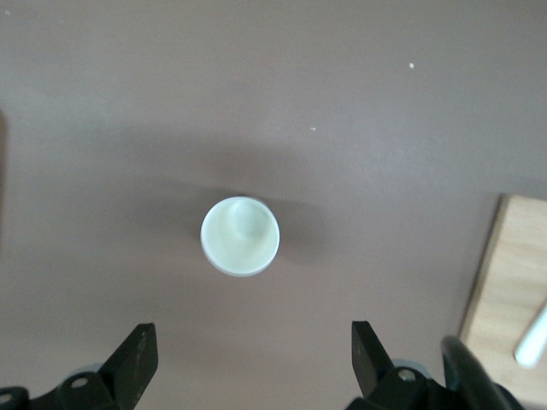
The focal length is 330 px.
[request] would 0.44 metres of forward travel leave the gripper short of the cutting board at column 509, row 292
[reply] No.
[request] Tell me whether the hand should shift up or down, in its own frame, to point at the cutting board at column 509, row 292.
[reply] Down.
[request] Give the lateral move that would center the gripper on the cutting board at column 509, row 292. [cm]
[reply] Right by 28.3 centimetres.
